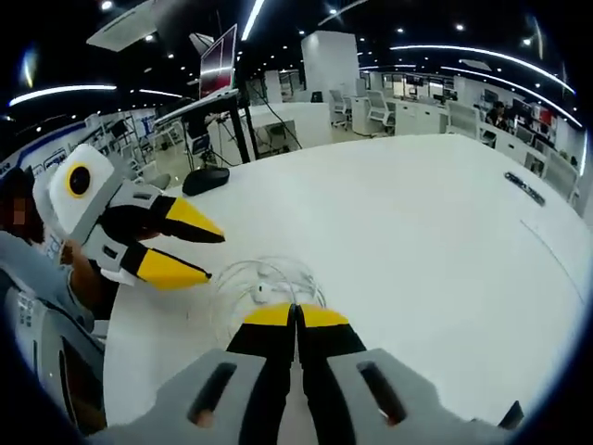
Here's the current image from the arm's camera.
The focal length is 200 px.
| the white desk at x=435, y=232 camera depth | 7.2 inches. |
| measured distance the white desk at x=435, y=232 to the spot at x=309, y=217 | 6.1 inches. |
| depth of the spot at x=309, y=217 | 9.2 inches. |
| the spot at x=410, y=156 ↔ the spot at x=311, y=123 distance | 66.1 inches. |
